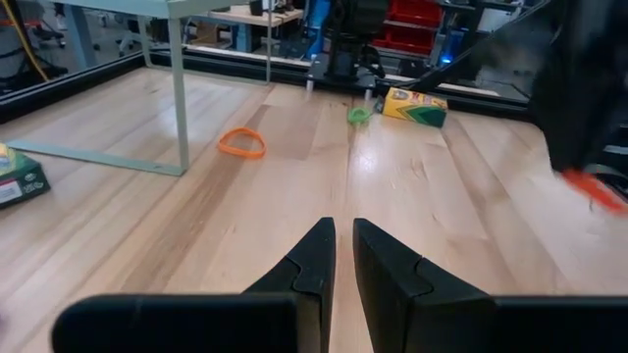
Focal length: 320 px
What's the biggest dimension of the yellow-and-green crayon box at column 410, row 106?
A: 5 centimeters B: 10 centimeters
B
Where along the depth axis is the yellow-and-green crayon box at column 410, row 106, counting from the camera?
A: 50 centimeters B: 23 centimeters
A
